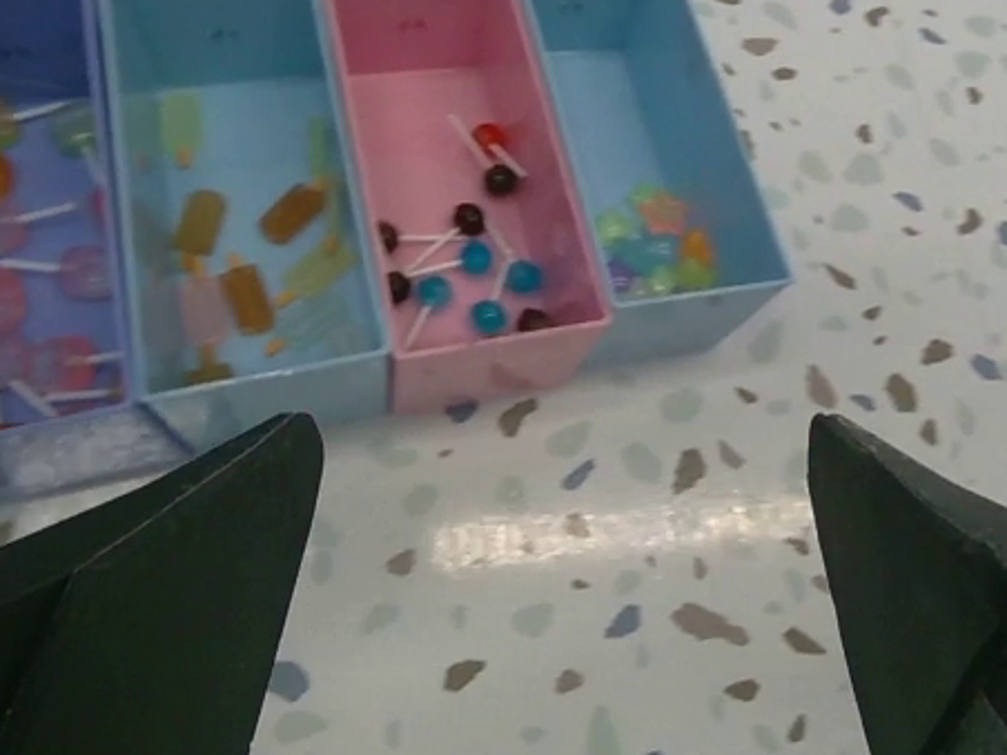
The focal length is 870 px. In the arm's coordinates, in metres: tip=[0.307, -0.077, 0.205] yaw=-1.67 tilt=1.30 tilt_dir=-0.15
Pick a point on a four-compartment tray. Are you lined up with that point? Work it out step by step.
Four-compartment tray: at (181, 261)
Where the gripper would land if it went straight down: (472, 583)
Error right in the picture ≈ -0.121 m
Error up in the picture ≈ 0.115 m
Picture right, in the arm's axes = (cos(yaw), sin(yaw)) = (cos(-1.67), sin(-1.67)) = (-0.099, -0.995)
Picture up, in the arm's axes = (-sin(yaw), cos(yaw)) = (0.995, -0.099)
Move = error right × picture right + error up × picture up = -0.121 × (-0.099, -0.995) + 0.115 × (0.995, -0.099) = (0.126, 0.109) m
Target = tip + move = (0.307, -0.077) + (0.126, 0.109) = (0.433, 0.032) m
Length of the move = √(0.126² + 0.109²) = 0.167 m
Lined up (within 0.02 m)? 0.167 ≥ 0.02, so no
